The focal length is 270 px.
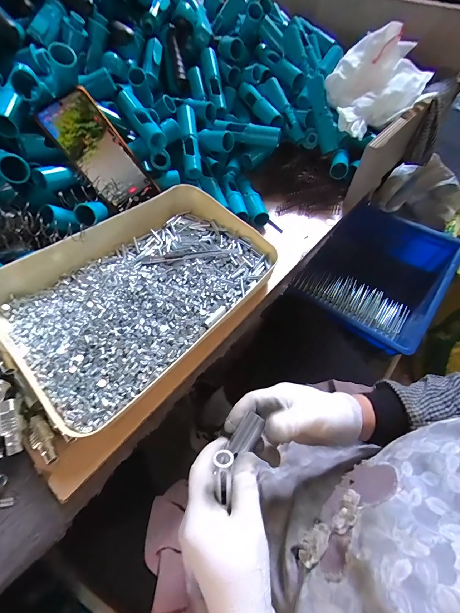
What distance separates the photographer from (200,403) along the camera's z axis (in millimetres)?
746

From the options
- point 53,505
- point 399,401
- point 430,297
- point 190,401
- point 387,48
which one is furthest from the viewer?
point 190,401

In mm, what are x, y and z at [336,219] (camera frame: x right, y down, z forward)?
(195, -159, 496)

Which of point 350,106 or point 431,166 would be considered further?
point 431,166

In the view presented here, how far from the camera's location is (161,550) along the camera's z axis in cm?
36.1

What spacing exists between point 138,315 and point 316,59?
0.64 m

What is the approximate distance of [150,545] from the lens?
1.216 ft

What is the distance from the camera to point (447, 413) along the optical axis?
0.31 m

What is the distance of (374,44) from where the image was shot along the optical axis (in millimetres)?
457

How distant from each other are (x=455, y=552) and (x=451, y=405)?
0.20m

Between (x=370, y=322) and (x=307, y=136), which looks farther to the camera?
(x=370, y=322)

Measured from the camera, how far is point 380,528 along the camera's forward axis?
0.627 feet

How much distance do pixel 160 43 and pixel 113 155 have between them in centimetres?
30.5

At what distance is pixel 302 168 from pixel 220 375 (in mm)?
517

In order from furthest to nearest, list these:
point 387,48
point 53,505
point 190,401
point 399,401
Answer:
point 190,401
point 387,48
point 399,401
point 53,505

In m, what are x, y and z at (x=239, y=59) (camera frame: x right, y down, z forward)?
(0.017, -0.463, 0.509)

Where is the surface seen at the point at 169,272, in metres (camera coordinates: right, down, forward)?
(-0.084, -0.047, 0.375)

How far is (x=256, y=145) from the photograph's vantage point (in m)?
0.49

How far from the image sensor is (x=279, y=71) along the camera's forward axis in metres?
0.51

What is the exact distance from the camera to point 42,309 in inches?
13.20

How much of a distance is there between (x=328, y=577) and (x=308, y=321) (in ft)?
1.82

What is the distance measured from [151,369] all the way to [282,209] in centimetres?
37.6

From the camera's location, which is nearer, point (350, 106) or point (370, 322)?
point (350, 106)
